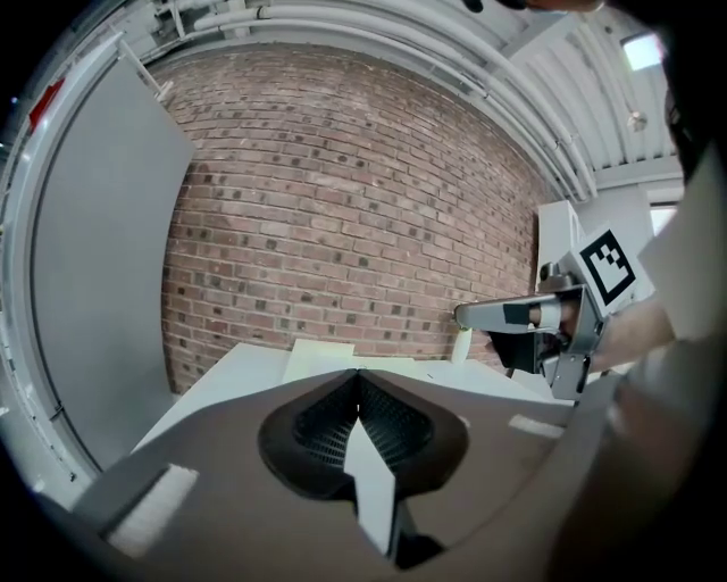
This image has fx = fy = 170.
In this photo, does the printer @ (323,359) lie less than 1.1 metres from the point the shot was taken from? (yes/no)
Yes.
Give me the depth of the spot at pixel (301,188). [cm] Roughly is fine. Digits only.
60
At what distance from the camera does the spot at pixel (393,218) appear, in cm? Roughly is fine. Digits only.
70
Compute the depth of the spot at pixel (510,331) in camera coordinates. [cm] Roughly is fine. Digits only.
13
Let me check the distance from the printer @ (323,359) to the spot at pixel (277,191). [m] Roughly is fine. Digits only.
0.69
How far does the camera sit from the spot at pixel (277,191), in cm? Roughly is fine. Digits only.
58
